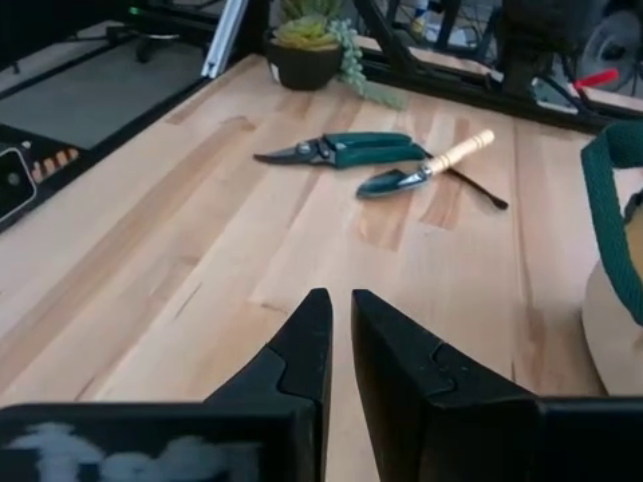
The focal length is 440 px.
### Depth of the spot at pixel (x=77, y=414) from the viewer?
3.5 centimeters.

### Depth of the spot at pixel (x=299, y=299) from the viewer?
29.6 centimeters.

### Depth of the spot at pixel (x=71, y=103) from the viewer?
212.0 centimeters.

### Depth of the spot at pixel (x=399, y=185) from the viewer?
40.4 centimeters.

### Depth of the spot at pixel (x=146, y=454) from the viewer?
3.6 centimeters.

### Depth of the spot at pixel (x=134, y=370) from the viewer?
24.2 centimeters.

